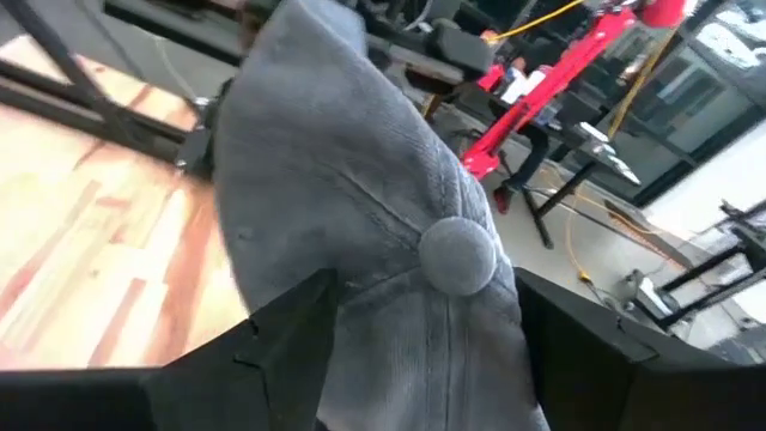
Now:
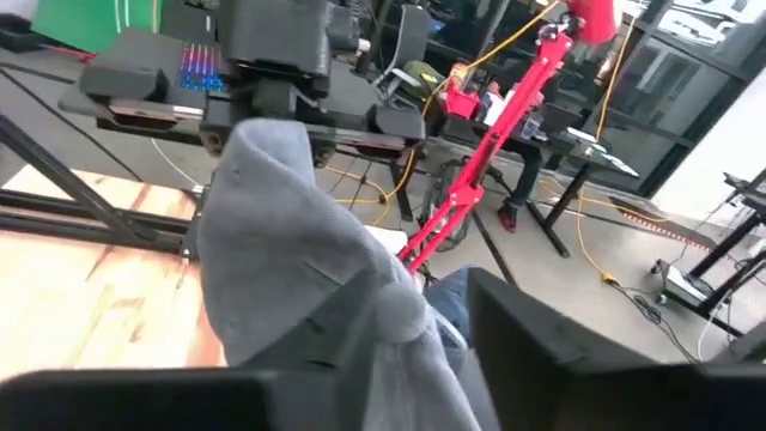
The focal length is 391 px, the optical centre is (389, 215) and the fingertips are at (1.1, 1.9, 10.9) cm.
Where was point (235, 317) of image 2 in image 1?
[247, 227]
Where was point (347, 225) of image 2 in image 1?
[403, 125]
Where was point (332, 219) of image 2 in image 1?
[382, 114]
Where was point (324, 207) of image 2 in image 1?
[377, 97]
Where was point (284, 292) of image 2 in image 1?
[309, 204]
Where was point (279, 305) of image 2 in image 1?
[301, 215]
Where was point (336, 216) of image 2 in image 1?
[391, 110]
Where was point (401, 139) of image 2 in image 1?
[460, 70]
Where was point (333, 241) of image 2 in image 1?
[376, 145]
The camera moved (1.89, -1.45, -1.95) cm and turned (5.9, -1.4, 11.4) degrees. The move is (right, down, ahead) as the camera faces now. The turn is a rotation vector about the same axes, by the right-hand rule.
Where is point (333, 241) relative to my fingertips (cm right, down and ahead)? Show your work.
In image 1: (376, 145)
Lens distortion: small
With the camera's turn undone = (376, 145) rotated by (-5.9, 1.4, -11.4) degrees = (376, 189)
Parallax in y = 189 - 241 = -52 px
Pixels from centre = 189 - 215 = -26 px
Depth = (focal length × move down - pixels from centre × move ahead) / parallax = (391 × (-1.45) - (-26) × (-1.95)) / (-52) = (-566.95 - 50.7) / (-52) = -617.65 / (-52) = 11.9 cm
Right of the camera = (x - centre x) × depth / focal length = (333 - 389) × 11.9 / 391 = -1.7 cm
Down from the camera = (y - centre y) × depth / focal length = (241 - 215) × 11.9 / 391 = 0.8 cm
Offset = (right, down, depth) - fingertips = (-1.7, 0.8, 11.9) - (1.1, 1.9, 10.9) = (-2.8, -1.1, 1.0) cm
If I closed now, would that point be between the fingertips? maybe
